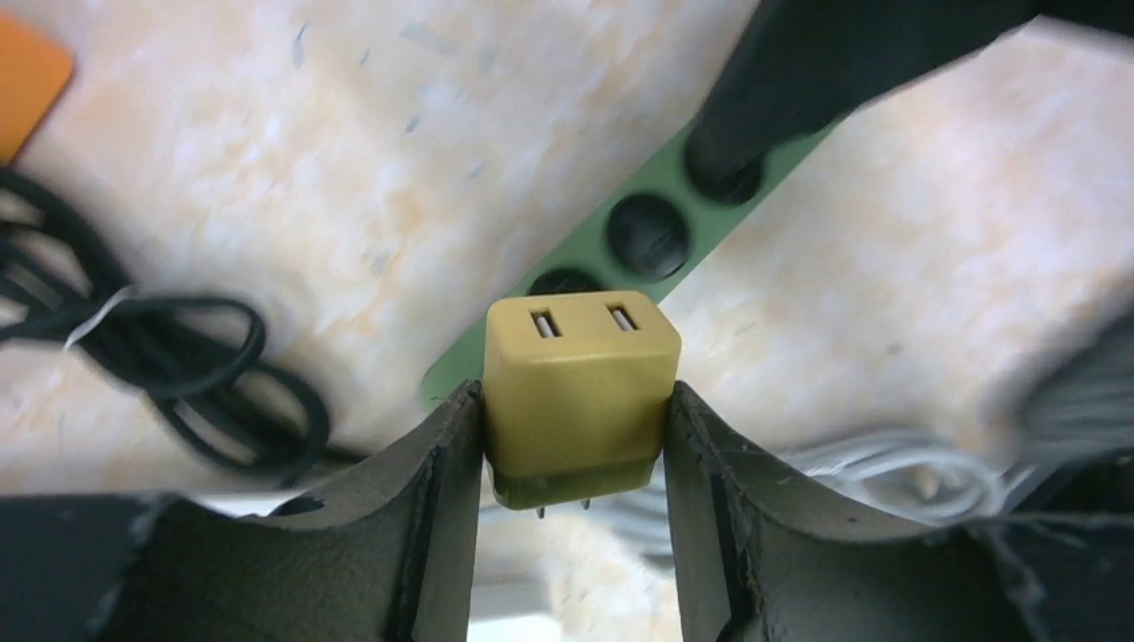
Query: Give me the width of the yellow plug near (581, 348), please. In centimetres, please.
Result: 4.0
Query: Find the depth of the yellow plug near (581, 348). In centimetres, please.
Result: 11.6
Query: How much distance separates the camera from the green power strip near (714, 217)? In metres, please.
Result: 0.240
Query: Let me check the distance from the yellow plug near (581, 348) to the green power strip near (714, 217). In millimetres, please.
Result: 145
